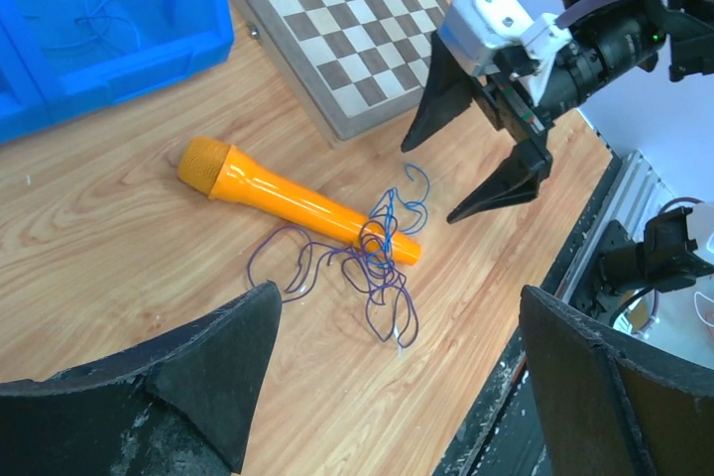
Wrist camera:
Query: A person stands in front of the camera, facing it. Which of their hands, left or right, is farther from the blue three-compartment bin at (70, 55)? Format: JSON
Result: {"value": "left"}
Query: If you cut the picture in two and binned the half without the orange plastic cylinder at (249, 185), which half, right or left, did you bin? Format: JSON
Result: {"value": "right"}
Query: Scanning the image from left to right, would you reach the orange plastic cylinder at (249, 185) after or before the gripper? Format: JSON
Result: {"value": "before"}
